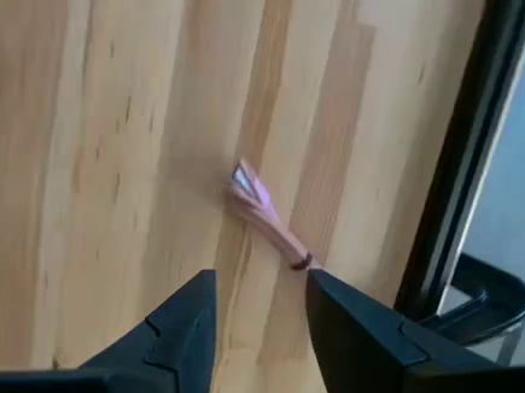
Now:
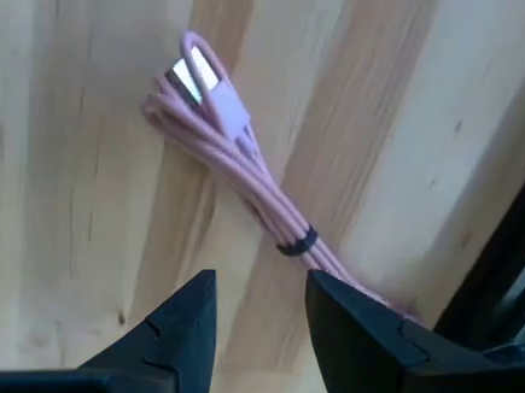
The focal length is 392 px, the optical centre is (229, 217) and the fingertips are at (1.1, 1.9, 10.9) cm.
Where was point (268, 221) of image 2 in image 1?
[283, 249]
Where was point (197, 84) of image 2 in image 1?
[248, 181]
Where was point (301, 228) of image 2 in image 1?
[302, 252]
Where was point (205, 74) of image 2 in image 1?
[249, 176]
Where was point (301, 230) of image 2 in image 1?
[302, 253]
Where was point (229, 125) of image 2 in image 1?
[264, 199]
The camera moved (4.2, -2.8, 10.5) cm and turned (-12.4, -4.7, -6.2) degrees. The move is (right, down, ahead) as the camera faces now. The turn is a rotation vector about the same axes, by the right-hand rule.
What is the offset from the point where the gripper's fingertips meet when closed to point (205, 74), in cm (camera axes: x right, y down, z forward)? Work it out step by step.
In image 1: (249, 176)
Lens distortion: small
With the camera's turn undone = (249, 176) rotated by (12.4, 4.7, 6.2) degrees = (293, 91)
Shift in x = 293 - 205 = 88 px
Pixels from centre = 293 - 229 = 64 px
Depth = (focal length * move right - pixels from centre * move ahead) / shift = (392 * 4.2 - 64 * 10.5) / 88 = (1646.4 - 672) / 88 = 974.4 / 88 = 11.1 cm
Right of the camera = (x - centre x) * depth / focal length = (205 - 229) * 11.1 / 392 = -0.7 cm
Down from the camera = (y - centre y) * depth / focal length = (74 - 217) * 11.1 / 392 = -4.0 cm
From the fingertips = (right, down, depth) - fingertips = (-0.7, -4.0, 11.1) - (1.1, 1.9, 10.9) = (-1.8, -5.9, 0.2) cm
Between the fingers? no
